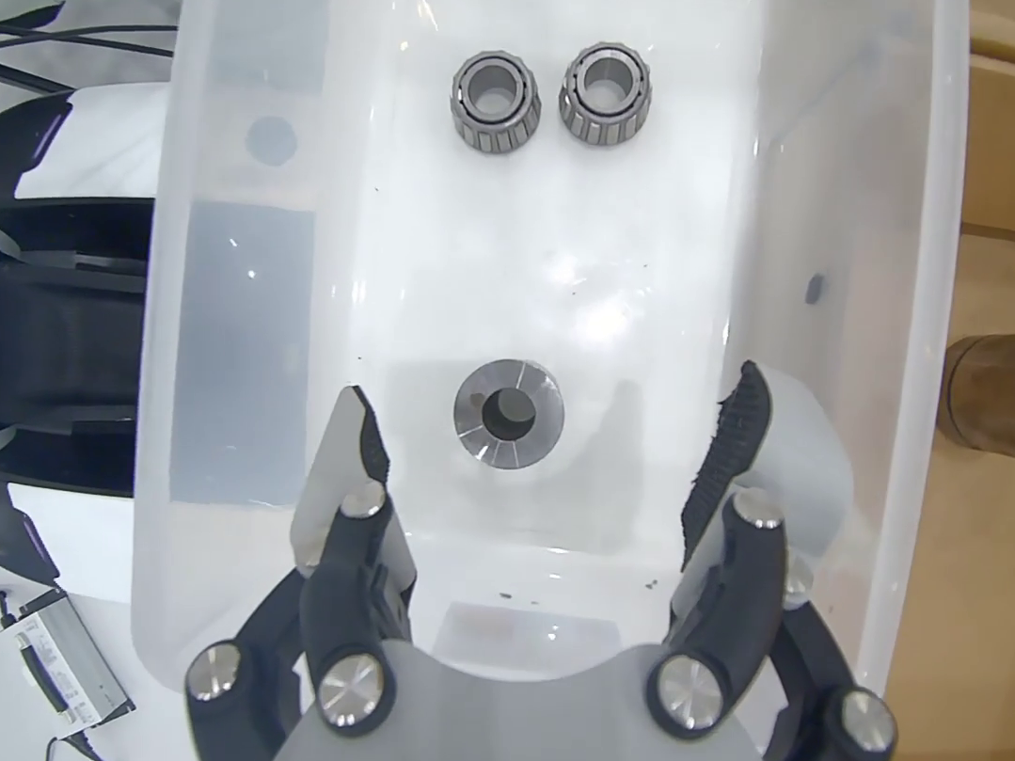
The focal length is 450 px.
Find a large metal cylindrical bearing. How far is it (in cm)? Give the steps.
Pixel: (608, 81)
Edge pixels: (605, 42), (605, 145)
Apparent size = 145 − 42 = 103 px
Actual size ≈ 3.9 cm
Depth = focal length × actual size / apparent size = 450 × 3.9 / 103 = 17.0 cm
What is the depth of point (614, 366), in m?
0.20
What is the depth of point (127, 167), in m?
0.43
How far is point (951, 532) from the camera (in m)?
0.19
